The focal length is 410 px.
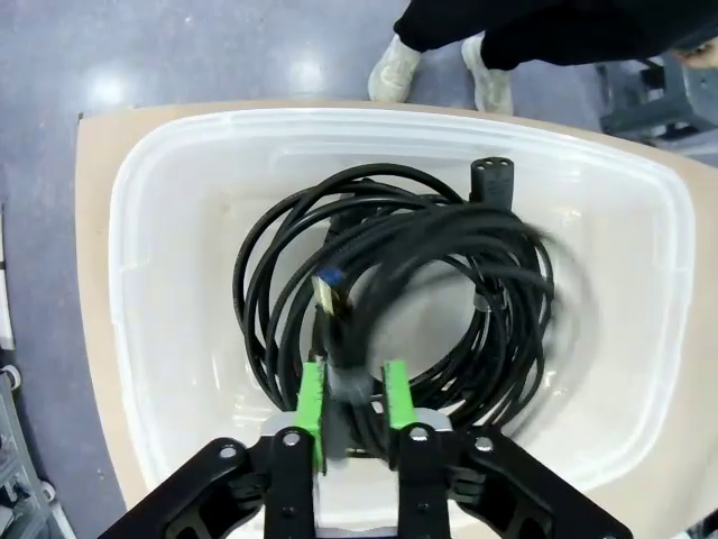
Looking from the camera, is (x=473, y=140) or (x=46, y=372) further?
(x=46, y=372)

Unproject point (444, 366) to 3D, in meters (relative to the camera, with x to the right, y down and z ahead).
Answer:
(0.054, 0.056, 0.245)

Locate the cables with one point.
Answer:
(449, 240)

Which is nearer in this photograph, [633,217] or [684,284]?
[684,284]

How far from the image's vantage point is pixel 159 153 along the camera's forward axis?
15.8cm

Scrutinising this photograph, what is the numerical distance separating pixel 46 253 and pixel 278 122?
1.306m

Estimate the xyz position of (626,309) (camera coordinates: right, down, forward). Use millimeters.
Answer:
(197, 25, 253)

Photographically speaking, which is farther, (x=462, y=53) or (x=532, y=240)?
(x=462, y=53)

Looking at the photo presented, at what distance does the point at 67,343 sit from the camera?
1085 millimetres

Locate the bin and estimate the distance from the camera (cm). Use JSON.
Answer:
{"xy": [147, 202], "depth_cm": 16.8}

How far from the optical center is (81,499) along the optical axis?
116.0cm

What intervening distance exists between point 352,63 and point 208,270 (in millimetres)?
1050

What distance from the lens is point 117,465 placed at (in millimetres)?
279

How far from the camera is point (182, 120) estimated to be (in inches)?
5.89

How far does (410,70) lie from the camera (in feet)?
3.312

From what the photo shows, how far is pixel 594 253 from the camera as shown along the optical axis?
286 mm

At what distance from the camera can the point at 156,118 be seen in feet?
0.824

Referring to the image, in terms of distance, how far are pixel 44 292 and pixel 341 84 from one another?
45.60 inches

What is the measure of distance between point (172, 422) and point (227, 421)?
0.254ft
